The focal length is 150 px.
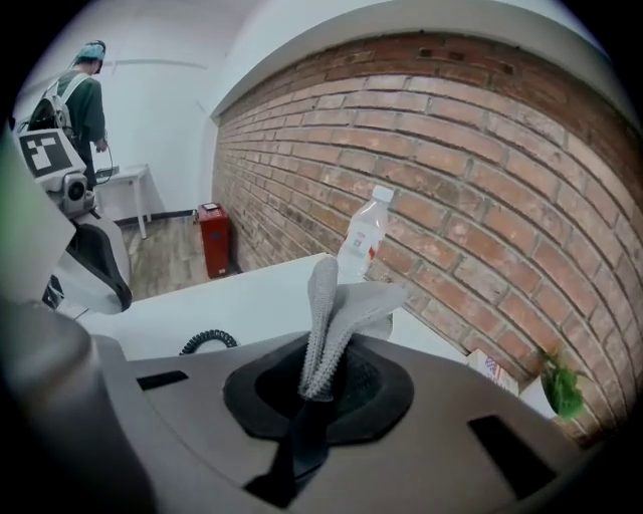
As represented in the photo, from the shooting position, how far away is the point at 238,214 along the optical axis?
1.020 meters

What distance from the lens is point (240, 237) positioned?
1.064 metres

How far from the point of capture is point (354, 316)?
94 mm

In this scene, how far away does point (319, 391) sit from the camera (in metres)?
0.067

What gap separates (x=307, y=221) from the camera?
51.9 cm

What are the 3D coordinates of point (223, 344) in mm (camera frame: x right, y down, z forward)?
(-135, 119, 166)

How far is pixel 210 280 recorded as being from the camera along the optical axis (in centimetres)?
111.4

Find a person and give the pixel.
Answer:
(85, 89)

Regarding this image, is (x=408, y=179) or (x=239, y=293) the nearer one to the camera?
(x=239, y=293)

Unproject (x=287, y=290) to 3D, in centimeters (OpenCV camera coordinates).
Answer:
(-7.2, 6.8, 29.5)

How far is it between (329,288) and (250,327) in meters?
0.168

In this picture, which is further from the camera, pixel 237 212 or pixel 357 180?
pixel 237 212

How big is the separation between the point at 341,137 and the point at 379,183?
189 millimetres

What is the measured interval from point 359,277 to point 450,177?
27.1 cm

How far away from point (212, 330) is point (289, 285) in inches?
6.62

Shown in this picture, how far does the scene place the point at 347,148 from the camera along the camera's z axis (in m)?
0.363

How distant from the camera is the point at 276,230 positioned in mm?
673

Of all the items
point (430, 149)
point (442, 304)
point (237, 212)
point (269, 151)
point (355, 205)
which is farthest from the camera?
point (237, 212)

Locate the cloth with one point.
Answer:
[341, 306]
